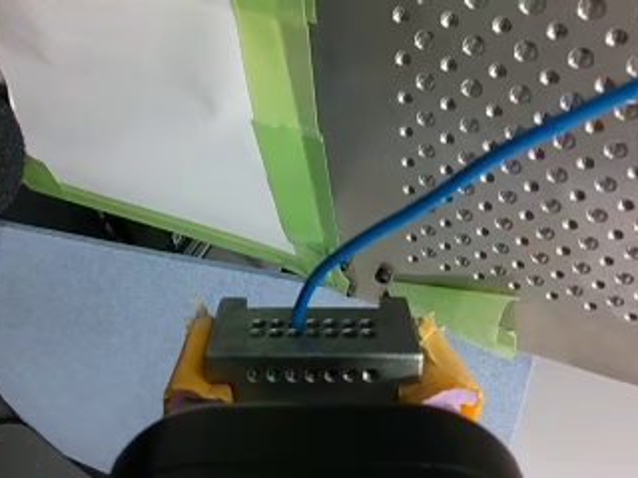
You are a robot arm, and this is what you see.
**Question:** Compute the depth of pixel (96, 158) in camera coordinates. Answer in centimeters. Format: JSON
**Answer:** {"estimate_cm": 47}

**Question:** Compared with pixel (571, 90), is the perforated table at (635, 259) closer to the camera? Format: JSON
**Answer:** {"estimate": false}

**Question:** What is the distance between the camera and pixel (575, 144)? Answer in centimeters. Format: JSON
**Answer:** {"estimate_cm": 27}

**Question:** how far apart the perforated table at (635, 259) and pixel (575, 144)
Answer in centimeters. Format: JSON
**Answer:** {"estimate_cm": 8}

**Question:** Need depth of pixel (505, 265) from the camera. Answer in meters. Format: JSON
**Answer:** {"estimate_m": 0.34}

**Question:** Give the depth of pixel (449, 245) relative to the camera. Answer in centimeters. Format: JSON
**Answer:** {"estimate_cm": 36}

